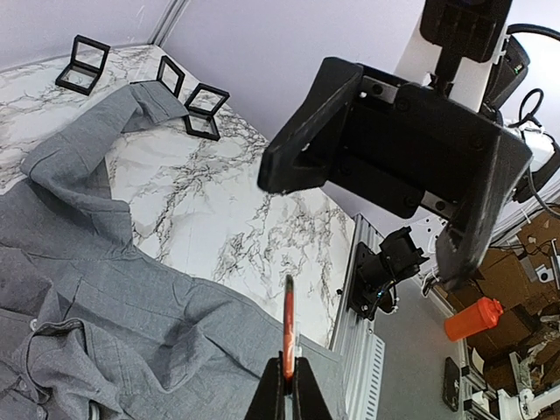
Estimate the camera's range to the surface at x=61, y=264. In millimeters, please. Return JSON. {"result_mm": 239}
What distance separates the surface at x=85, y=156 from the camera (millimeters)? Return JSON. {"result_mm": 300}
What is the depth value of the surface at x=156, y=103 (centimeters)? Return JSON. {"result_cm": 47.4}
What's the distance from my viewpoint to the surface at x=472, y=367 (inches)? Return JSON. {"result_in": 25.9}
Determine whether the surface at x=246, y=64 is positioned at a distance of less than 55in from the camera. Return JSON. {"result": true}
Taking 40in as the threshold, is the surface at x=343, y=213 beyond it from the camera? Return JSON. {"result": false}
